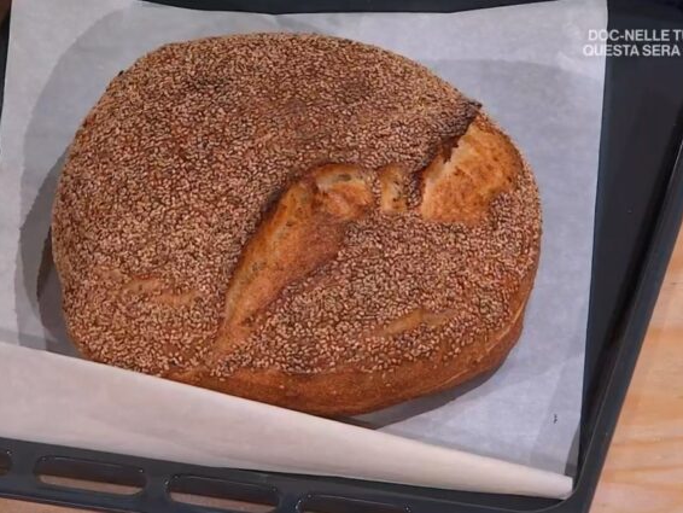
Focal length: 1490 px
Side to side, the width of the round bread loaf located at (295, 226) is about 29.5 centimeters.
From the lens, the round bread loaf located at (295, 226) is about 89.3 centimeters away.
